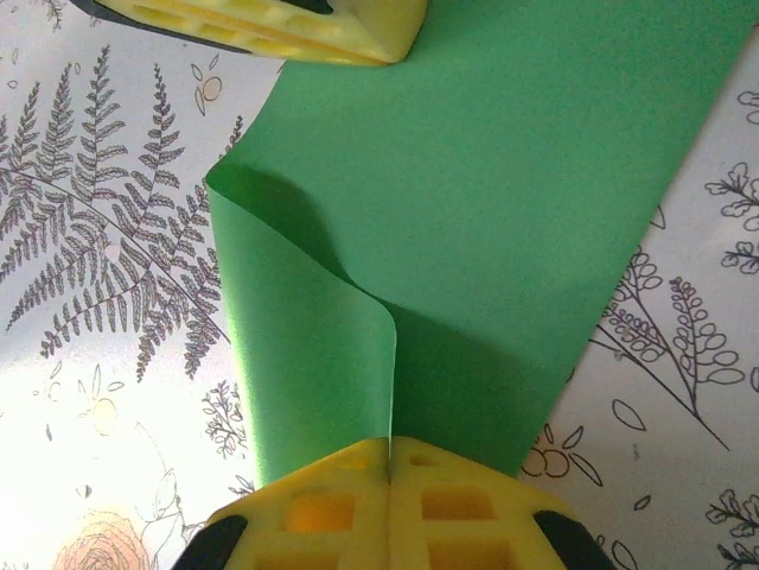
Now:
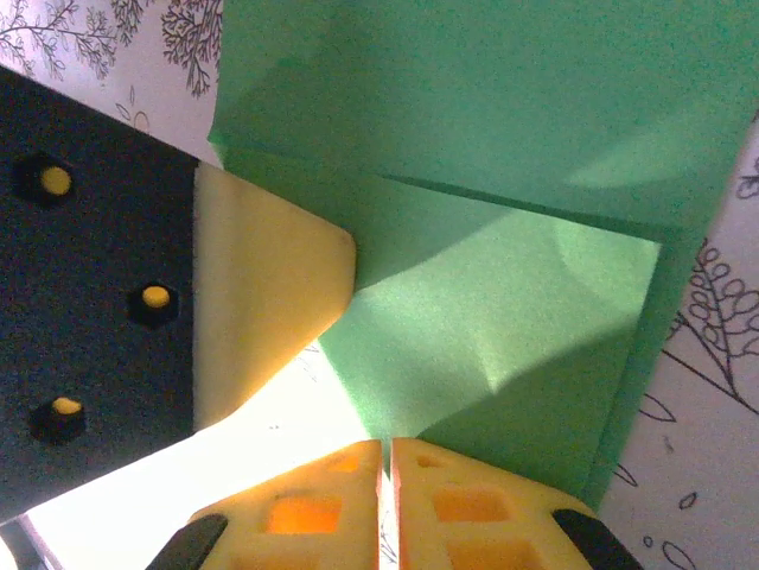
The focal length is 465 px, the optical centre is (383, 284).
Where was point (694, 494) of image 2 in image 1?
[648, 497]
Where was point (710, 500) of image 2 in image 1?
[661, 503]
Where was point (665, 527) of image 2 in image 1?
[618, 527]
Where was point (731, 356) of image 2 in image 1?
[697, 381]
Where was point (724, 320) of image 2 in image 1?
[697, 352]
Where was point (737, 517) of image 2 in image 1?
[679, 519]
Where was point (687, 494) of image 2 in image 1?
[642, 496]
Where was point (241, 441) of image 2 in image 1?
[191, 406]
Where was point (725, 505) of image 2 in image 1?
[671, 508]
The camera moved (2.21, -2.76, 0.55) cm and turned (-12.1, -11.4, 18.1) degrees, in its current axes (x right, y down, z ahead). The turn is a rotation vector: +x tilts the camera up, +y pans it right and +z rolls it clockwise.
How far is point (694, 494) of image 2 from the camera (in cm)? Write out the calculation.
Same point in image 1: (648, 497)
Lens distortion: small
Corrected for the turn = (648, 497) rotated by (12.1, 11.4, -18.1) degrees = (813, 298)
Shift in y = 298 - 494 = -196 px
Pixels from centre = 298 - 284 = 14 px
Depth = (focal length * move down - pixels from centre * move ahead) / shift = (465 * (-2.76) - 14 * 0.55) / (-196) = (-1283.4 - 7.7) / (-196) = -1291.1 / (-196) = 6.6 cm
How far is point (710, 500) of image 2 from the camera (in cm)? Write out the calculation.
Same point in image 1: (661, 503)
Lens distortion: small
Corrected for the turn = (661, 503) rotated by (12.1, 11.4, -18.1) degrees = (830, 300)
Shift in y = 300 - 500 = -200 px
Pixels from centre = 300 - 284 = 16 px
Depth = (focal length * move down - pixels from centre * move ahead) / shift = (465 * (-2.76) - 16 * 0.55) / (-200) = (-1283.4 - 8.8) / (-200) = -1292.2 / (-200) = 6.5 cm
